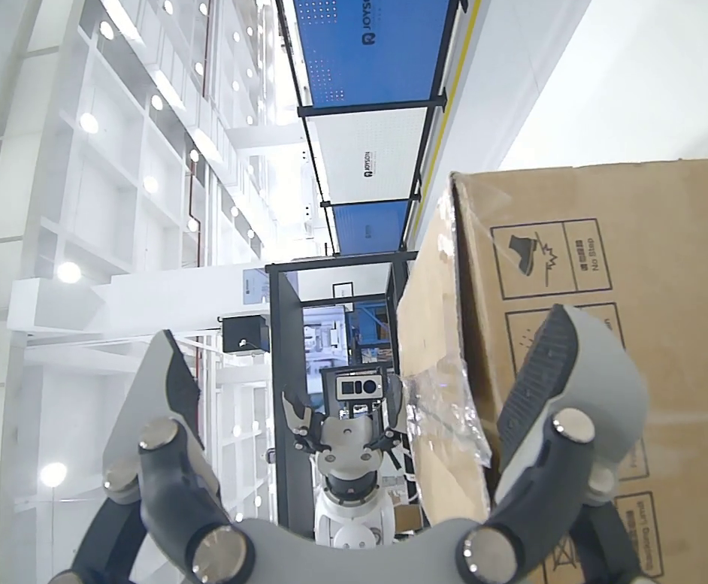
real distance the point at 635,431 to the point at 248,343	152 in
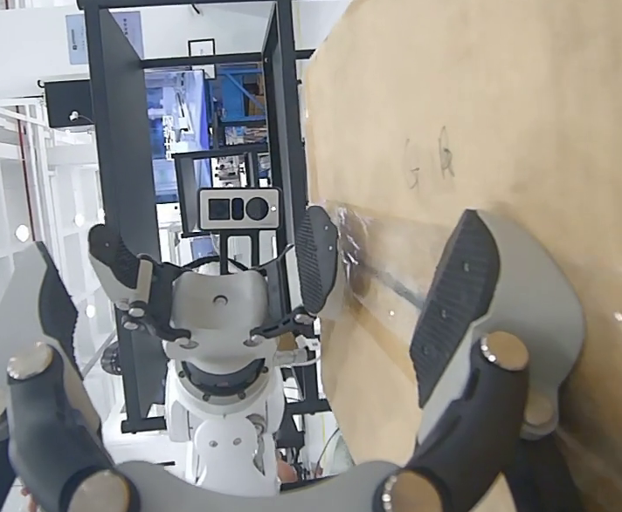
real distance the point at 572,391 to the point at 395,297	3 in
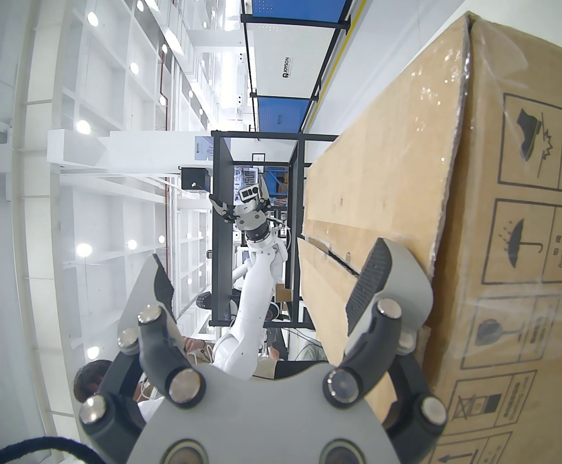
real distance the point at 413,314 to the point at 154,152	156 in
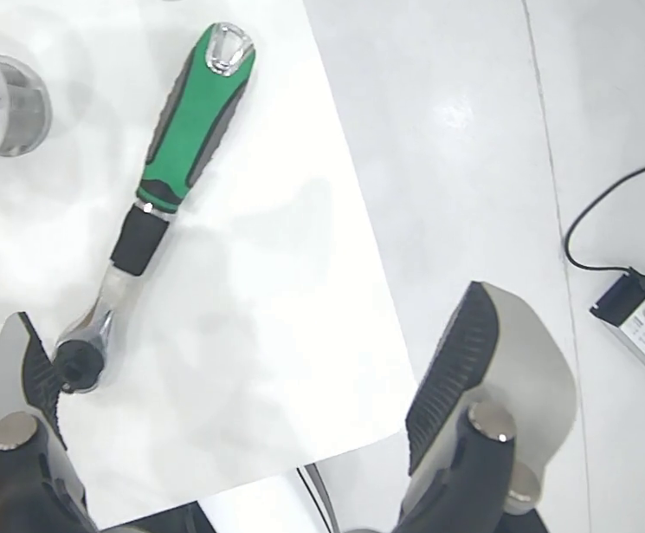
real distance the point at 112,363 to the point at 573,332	41 in
